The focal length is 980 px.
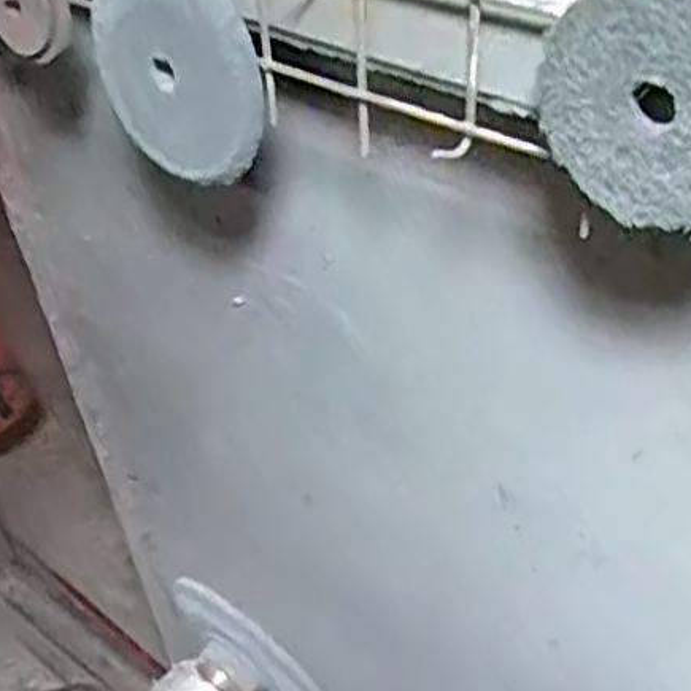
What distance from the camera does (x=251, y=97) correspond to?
0.458 meters

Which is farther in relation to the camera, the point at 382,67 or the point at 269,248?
the point at 269,248

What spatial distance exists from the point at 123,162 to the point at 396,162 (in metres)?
0.241

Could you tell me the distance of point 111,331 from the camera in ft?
2.667

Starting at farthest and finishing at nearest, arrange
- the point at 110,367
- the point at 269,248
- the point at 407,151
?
1. the point at 110,367
2. the point at 269,248
3. the point at 407,151

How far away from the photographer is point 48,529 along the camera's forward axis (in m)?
1.909

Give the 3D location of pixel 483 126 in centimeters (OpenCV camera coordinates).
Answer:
(5.6, -8.9, 40.7)

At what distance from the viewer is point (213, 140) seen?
19.08 inches

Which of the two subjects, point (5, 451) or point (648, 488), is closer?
point (648, 488)

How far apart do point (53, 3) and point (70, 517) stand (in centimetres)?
151.9

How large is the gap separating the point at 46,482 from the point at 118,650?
1.515ft

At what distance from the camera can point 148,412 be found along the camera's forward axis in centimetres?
88.5

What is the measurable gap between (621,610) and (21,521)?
5.007 ft

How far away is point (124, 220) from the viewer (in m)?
0.721

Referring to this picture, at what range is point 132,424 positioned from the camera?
0.903 metres

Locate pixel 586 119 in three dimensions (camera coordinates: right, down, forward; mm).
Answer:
(85, -79, 350)

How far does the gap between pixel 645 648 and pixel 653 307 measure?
0.261m

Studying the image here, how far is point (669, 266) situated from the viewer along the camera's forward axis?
43.5 centimetres

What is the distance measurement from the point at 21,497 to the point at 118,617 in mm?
400

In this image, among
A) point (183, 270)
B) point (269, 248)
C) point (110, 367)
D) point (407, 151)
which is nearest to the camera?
point (407, 151)

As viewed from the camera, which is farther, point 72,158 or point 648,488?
point 72,158

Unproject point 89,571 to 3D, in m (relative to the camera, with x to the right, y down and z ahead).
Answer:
(-0.518, 0.456, 1.957)

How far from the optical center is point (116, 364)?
84.0cm
